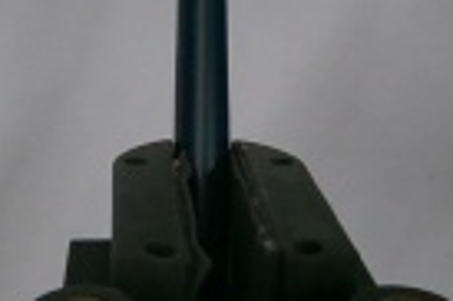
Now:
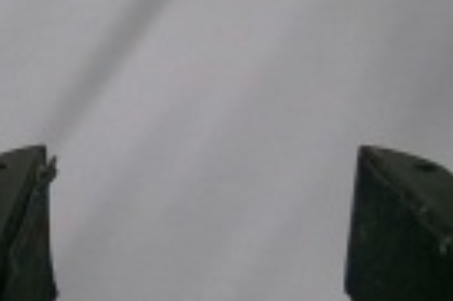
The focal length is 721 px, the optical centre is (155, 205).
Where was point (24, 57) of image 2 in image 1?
out of view
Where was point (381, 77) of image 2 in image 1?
[351, 28]
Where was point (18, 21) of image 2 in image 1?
out of view
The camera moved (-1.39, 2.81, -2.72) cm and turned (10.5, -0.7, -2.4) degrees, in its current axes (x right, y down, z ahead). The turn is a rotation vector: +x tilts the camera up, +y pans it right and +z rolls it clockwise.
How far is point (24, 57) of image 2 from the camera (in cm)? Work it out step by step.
In image 1: out of view, so can't triangulate
Estimated depth ≈ 20.1 cm
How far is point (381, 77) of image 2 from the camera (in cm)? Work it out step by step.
In image 1: (351, 28)
Lens distortion: small
Corrected for the turn = (351, 28) rotated by (-10.5, 0.7, 2.4) degrees = (360, 171)
Shift in y = 171 - 77 = 94 px
Pixels from centre = 171 - 205 = -34 px
Depth = (focal length * move down - pixels from centre * move ahead) / shift = (721 * 2.81 - (-34) * (-2.72)) / 94 = (2026.01 - 92.48) / 94 = 1933.53 / 94 = 20.6 cm
